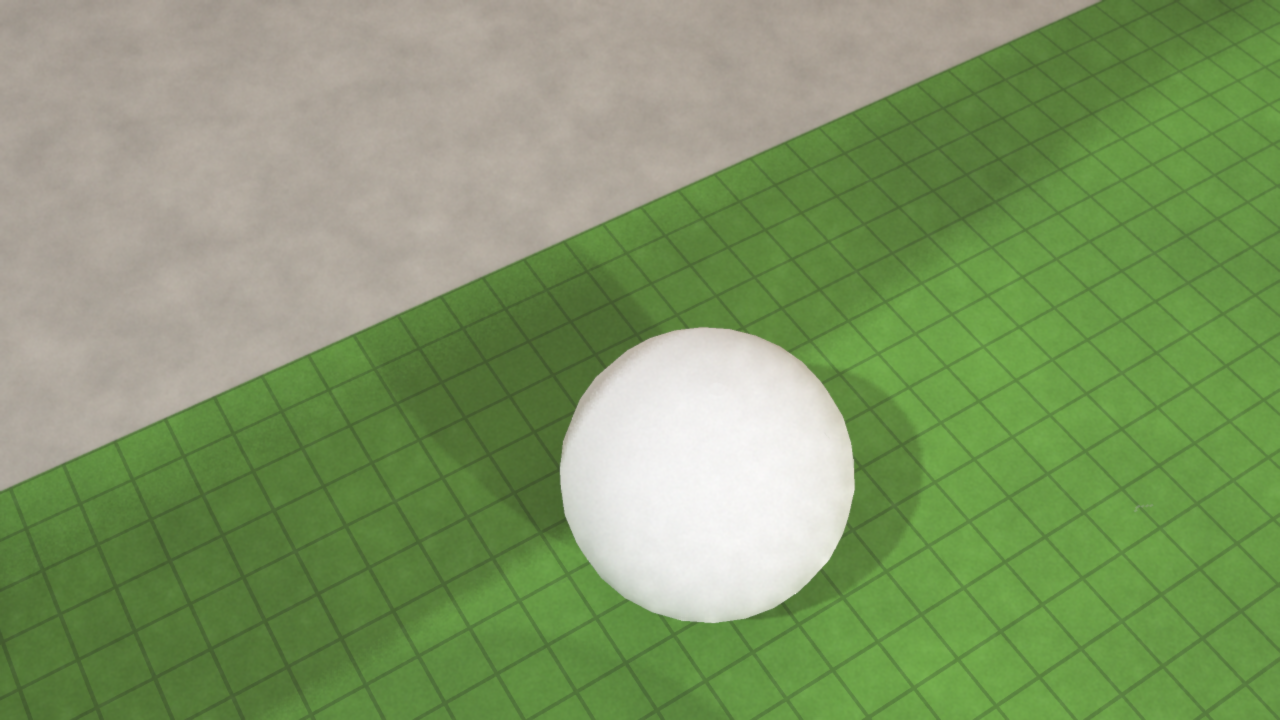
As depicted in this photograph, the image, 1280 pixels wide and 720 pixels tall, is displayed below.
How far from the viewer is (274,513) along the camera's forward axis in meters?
0.229

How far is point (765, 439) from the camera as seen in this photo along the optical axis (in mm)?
187

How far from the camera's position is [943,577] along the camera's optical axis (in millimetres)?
225

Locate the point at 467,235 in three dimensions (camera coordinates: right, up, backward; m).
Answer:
(-0.161, 0.116, -1.191)

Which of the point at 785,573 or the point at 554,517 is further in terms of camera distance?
the point at 554,517

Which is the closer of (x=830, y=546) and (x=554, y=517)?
(x=830, y=546)

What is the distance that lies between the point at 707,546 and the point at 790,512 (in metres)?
0.013

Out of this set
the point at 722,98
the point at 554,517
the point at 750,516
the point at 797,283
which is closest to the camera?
the point at 750,516

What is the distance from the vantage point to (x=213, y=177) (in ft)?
4.026

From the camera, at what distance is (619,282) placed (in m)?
0.263

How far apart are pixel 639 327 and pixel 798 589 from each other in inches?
2.92

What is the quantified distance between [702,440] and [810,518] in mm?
21

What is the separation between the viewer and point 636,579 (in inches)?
7.62

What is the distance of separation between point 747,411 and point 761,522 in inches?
0.64

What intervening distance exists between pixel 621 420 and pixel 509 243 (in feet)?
3.311

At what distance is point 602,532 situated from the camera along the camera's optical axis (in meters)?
0.193

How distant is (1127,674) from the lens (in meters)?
0.215

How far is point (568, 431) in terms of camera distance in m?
0.204

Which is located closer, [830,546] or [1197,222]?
[830,546]

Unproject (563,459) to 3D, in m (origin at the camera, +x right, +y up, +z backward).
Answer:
(-0.012, -0.016, -0.203)

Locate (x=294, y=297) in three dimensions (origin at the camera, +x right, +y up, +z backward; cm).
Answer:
(-30.9, 5.6, -114.2)

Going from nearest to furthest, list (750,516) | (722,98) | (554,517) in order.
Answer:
(750,516) → (554,517) → (722,98)

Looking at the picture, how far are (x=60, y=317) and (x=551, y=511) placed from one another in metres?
1.021
